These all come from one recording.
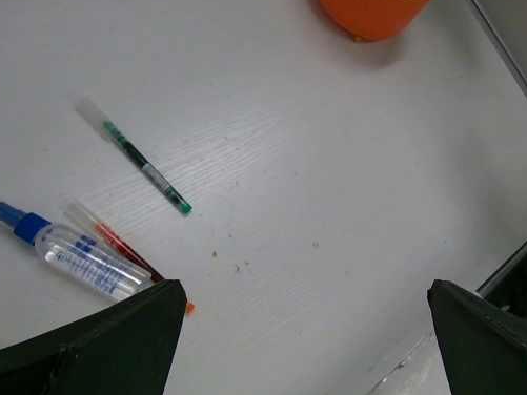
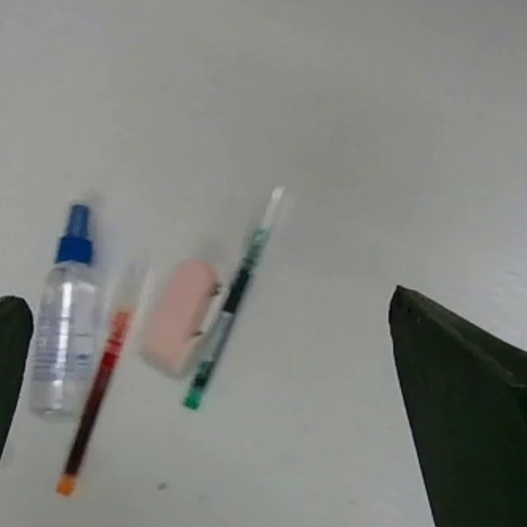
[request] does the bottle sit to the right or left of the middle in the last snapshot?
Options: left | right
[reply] left
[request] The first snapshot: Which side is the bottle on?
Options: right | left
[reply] left
